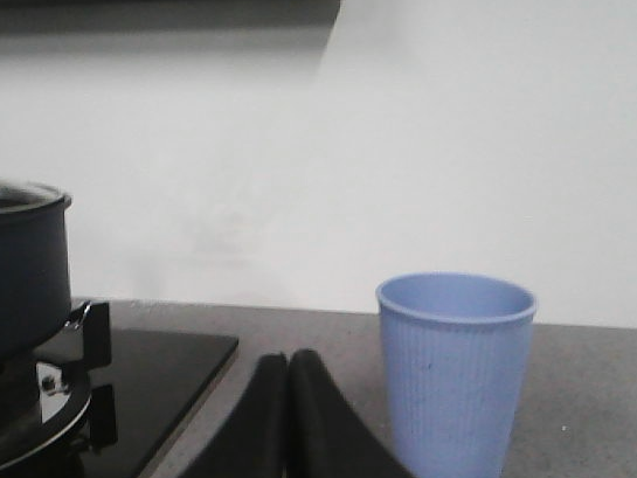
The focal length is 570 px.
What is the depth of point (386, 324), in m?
0.295
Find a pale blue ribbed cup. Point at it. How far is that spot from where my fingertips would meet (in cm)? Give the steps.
Where the fingertips would meet: at (300, 395), depth ≈ 11.7 cm
Pale blue ribbed cup: at (455, 327), depth ≈ 26.4 cm
Forward = object depth - fingertip depth = 26.4 - 11.7 = 14.7 cm
Right of the fingertips ≈ 7.4 cm
Down from the fingertips ≈ 0.9 cm
Straight-line distance = sqrt(forward^2 + right^2 + down^2) = sqrt(14.7^2 + 7.4^2 + 0.9^2) = 16.5 cm
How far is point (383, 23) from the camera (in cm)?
53.0
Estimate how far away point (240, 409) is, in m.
0.087
